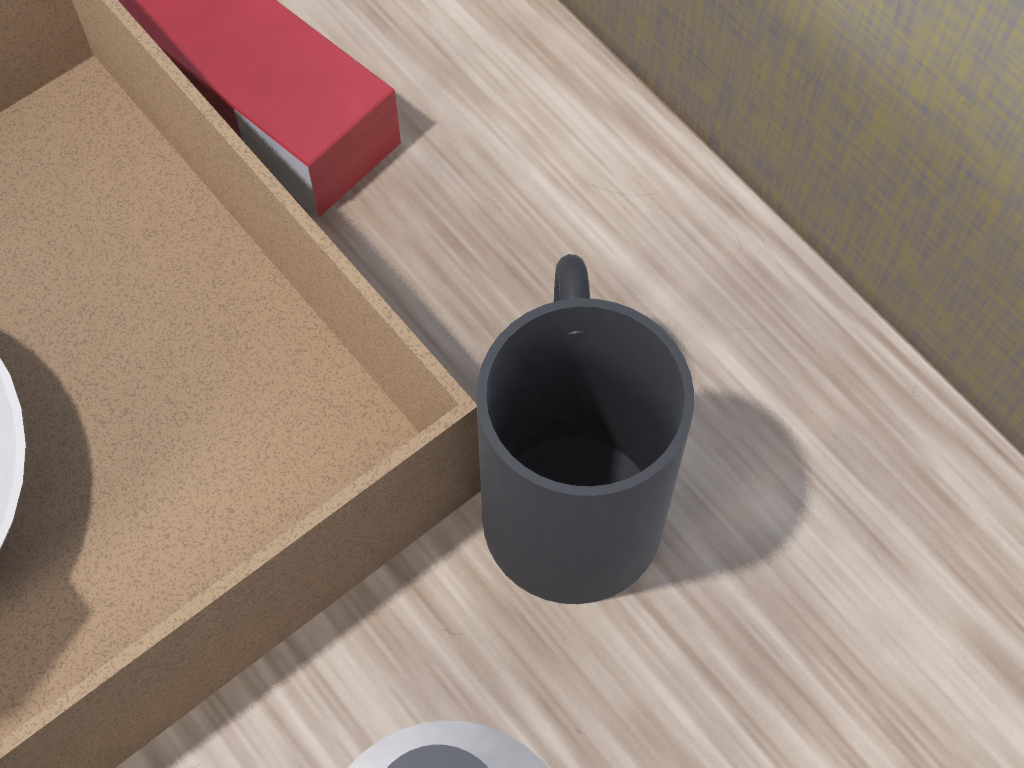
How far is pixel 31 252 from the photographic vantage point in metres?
0.61

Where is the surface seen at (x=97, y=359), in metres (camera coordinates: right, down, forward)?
(-0.158, -0.009, 0.594)

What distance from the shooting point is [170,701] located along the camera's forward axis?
0.52 metres

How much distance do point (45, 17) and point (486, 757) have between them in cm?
38.1

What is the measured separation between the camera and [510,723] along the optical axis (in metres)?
0.54

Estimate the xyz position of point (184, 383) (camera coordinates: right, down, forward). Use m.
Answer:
(-0.124, 0.000, 0.589)

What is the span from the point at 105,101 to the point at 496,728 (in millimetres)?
307

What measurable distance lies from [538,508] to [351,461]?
0.12m

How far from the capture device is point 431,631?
551 mm

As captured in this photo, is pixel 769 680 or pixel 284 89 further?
pixel 284 89

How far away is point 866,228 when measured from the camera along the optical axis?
88.8 centimetres

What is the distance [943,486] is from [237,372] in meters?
0.27

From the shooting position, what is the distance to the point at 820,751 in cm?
53.3

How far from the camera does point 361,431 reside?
581 millimetres

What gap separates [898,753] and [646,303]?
192 mm

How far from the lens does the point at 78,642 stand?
54.6 centimetres

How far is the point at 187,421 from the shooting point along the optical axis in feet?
1.91

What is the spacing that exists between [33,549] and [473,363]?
0.576 feet

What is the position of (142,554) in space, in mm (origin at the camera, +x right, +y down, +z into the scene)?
(-133, 61, 560)

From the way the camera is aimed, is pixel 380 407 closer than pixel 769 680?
No
